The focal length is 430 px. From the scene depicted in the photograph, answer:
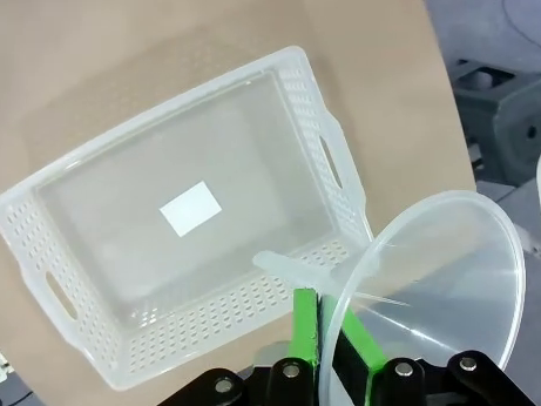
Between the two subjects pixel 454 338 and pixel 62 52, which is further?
pixel 62 52

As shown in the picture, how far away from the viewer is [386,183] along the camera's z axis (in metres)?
0.448

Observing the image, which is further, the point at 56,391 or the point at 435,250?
the point at 56,391

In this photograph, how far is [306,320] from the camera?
0.129 metres

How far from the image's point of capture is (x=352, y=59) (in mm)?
402

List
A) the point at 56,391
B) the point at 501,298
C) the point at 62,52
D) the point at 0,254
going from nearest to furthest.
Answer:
1. the point at 501,298
2. the point at 62,52
3. the point at 0,254
4. the point at 56,391

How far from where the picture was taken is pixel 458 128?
0.449m

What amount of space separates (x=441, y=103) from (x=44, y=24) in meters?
0.418

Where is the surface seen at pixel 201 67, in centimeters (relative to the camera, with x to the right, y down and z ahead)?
(-6.5, -12.5, 37.6)

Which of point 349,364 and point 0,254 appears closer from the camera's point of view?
point 349,364

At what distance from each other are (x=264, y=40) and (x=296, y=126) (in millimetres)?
89

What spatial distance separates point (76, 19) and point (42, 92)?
74mm

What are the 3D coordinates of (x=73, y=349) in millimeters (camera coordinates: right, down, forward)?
(-225, 161, 425)

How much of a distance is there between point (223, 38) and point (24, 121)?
206 millimetres

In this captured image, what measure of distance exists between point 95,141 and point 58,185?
0.103 m

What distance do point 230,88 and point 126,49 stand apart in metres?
0.105

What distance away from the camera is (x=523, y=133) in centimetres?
99.6

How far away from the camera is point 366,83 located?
0.412 m

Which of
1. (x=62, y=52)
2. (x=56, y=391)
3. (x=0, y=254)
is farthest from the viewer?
(x=56, y=391)

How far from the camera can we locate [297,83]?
13.77 inches

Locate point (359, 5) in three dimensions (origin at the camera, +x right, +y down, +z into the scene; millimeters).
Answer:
(86, -198, 387)

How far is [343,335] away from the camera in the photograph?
0.407 ft

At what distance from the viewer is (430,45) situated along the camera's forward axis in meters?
0.414
